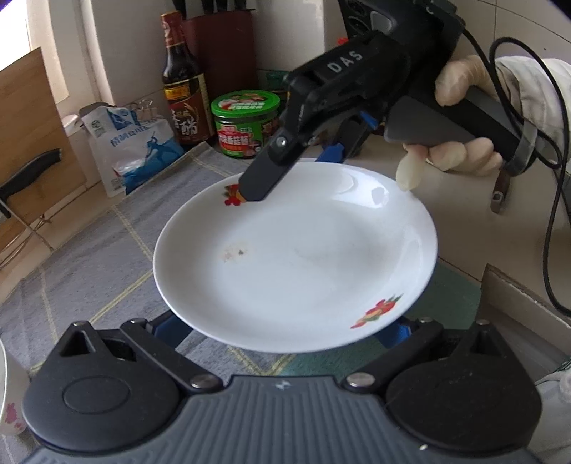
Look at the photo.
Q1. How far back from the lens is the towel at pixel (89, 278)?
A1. 236mm

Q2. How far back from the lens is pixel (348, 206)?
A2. 200mm

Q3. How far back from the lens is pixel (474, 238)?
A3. 246mm

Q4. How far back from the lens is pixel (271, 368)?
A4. 168mm

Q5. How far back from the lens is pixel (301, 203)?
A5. 214mm

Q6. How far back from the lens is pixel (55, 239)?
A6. 281mm

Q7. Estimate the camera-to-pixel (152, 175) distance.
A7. 356mm

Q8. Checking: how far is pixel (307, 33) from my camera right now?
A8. 325mm

